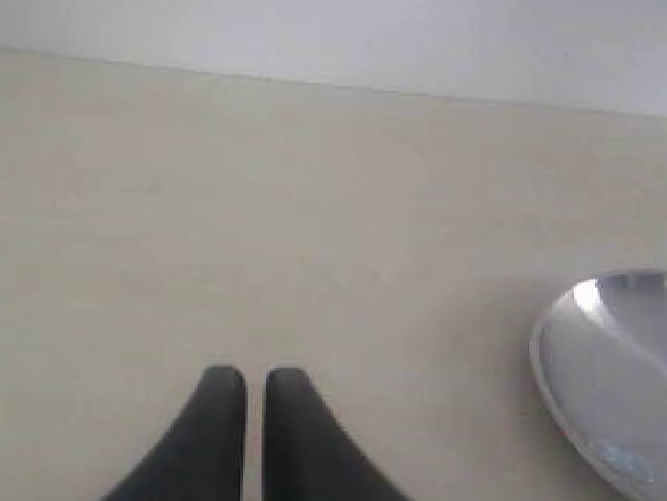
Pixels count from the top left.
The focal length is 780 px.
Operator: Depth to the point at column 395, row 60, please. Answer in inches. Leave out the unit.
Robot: 25.6
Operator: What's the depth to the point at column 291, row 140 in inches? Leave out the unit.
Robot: 23.0
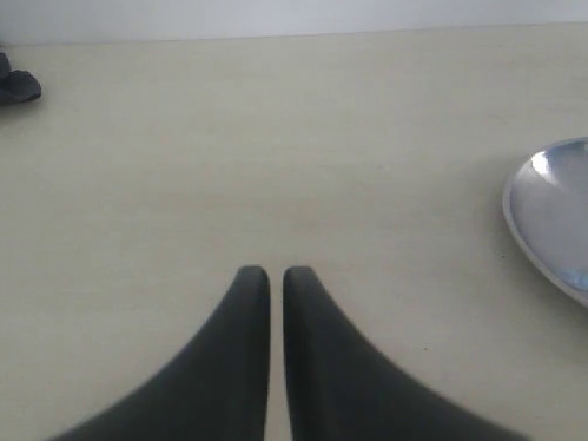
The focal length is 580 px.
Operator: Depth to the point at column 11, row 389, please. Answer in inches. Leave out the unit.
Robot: 11.7
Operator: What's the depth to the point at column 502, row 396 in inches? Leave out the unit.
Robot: 11.7
